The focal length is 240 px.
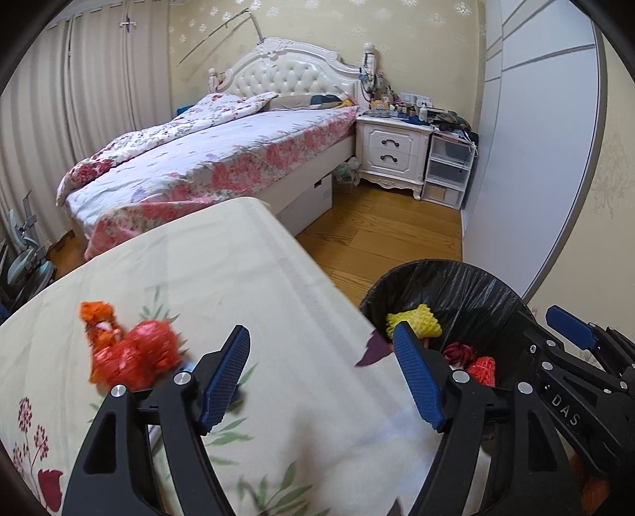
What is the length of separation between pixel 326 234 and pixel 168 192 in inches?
37.14

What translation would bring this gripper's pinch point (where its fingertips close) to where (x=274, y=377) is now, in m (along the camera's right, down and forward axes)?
(-0.033, 0.044, 0.028)

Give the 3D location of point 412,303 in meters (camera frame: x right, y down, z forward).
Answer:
(0.137, 0.056, 0.346)

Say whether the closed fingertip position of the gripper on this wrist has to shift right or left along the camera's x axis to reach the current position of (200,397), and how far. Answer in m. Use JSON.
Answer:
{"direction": "left", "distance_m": 0.039}

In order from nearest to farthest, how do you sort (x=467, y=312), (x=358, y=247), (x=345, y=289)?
(x=467, y=312), (x=345, y=289), (x=358, y=247)

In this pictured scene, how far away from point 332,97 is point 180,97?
2.21 metres

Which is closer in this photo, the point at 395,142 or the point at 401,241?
the point at 401,241

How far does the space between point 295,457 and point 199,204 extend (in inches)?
25.36

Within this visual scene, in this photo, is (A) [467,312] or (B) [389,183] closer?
(A) [467,312]

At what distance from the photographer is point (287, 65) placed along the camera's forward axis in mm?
1653

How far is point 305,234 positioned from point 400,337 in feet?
4.21

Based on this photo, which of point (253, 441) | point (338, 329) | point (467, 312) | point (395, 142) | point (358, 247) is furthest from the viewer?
point (395, 142)

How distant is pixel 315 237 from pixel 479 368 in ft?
3.78

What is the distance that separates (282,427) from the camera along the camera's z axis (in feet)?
0.43

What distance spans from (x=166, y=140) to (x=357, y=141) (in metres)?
1.28

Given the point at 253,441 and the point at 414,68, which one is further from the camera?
the point at 414,68

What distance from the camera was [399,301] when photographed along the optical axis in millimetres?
346

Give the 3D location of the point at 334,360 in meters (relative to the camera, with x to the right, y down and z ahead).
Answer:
(0.010, 0.068, 0.168)

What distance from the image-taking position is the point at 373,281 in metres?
1.10

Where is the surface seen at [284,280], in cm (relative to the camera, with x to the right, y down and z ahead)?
(-3.4, 1.3, 22.9)

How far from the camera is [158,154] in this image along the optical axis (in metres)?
0.80

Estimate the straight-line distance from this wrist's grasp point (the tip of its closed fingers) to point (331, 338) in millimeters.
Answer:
55

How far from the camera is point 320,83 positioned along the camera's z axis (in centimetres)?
167.7

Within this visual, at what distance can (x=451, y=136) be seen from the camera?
4.197 feet

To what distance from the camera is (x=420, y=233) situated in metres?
1.37

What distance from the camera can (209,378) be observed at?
7.3cm

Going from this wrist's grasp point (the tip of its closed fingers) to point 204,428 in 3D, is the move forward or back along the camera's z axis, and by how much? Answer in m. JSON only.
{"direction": "back", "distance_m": 0.074}
